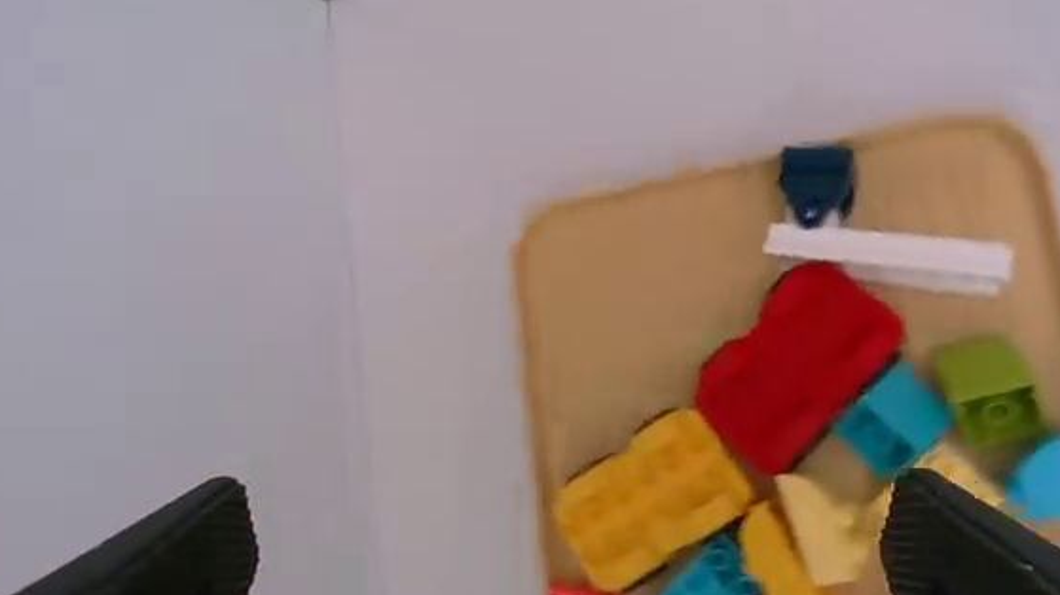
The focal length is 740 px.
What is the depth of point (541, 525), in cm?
41.3
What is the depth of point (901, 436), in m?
0.314
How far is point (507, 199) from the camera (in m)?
0.454
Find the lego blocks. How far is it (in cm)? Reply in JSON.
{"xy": [655, 501], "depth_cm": 35.8}
